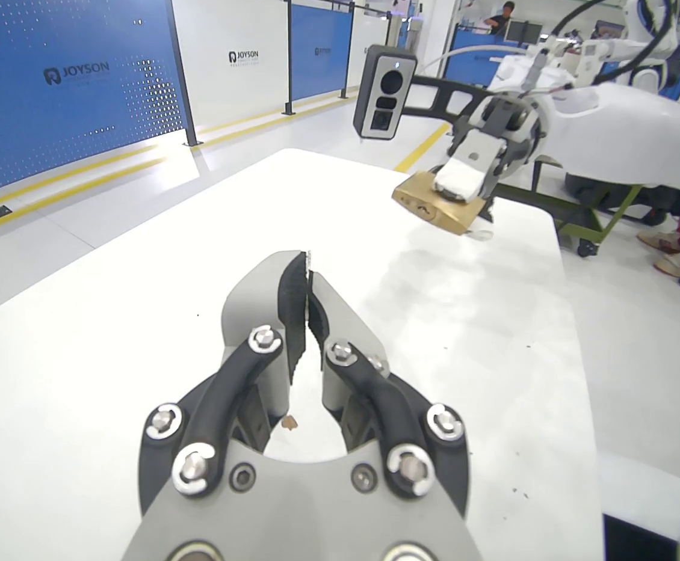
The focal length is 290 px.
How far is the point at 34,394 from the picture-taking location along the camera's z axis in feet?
0.685

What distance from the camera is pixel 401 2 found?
4091 mm

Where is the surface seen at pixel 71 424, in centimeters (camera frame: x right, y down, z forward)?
(-21.2, 11.6, 19.9)

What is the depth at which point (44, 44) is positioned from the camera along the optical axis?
4.014ft

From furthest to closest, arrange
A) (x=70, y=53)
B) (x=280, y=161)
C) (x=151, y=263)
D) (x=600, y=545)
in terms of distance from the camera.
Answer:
(x=70, y=53) > (x=280, y=161) > (x=151, y=263) > (x=600, y=545)

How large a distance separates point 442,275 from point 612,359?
4.180ft

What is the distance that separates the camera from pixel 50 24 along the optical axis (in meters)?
1.202

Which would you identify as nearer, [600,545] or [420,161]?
[600,545]

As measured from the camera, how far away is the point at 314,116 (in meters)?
3.378

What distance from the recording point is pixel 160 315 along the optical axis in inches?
11.43

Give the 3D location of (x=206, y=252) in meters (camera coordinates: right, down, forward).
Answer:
(-0.181, -0.038, 0.376)

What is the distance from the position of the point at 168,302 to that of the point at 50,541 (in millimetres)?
214

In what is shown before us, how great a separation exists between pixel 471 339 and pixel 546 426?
3.84 inches

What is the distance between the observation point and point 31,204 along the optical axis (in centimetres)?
140.3

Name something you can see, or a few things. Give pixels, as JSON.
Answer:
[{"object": "key", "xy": [309, 255]}]

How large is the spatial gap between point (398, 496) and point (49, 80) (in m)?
2.360

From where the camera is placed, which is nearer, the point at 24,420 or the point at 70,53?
the point at 24,420

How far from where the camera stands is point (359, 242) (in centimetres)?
43.5
